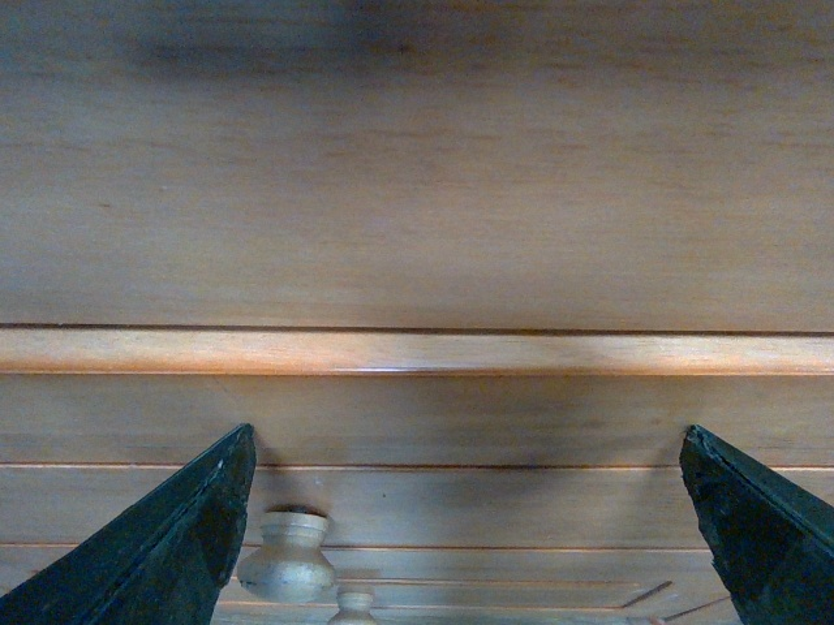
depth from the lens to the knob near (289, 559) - 12 centimeters
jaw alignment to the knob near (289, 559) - left by 4 centimeters, then down by 4 centimeters
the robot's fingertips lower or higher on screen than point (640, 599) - higher
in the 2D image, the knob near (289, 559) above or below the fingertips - below
